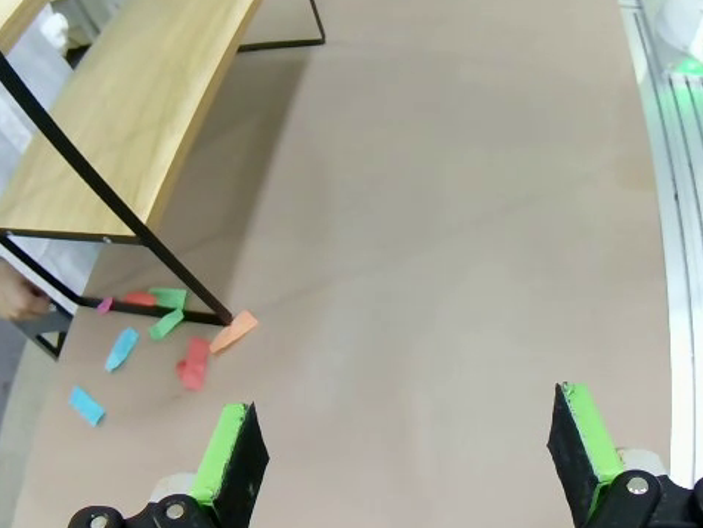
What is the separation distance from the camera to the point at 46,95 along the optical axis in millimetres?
656

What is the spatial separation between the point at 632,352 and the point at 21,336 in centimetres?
191.7

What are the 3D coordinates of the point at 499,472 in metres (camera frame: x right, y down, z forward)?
(0.113, 0.161, 0.382)

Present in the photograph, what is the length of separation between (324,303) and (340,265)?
4.1 cm

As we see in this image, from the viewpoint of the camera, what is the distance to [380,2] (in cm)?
69.8

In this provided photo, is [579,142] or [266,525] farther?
[579,142]

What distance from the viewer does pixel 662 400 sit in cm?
37.5

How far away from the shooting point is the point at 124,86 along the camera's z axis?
45.9 cm

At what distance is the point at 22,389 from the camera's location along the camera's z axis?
5.118 ft

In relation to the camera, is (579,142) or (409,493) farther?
(579,142)

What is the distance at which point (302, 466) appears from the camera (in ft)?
1.37

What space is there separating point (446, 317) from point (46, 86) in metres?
0.64

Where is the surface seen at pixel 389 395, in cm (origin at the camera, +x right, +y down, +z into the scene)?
(3.0, 10.8, 43.2)

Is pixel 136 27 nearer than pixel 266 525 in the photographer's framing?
No

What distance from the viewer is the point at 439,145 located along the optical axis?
547 millimetres

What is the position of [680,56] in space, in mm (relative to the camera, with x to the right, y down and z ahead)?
(526, -330, 704)

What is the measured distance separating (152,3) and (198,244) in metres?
0.28

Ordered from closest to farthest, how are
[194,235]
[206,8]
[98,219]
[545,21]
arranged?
[98,219] → [206,8] → [194,235] → [545,21]

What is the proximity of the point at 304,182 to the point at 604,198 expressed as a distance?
305mm

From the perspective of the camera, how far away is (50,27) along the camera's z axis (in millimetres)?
755

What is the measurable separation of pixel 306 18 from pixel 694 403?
70.5cm

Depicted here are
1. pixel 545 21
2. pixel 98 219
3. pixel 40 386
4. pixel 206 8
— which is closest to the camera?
pixel 98 219

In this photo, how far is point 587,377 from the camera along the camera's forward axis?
40.0cm
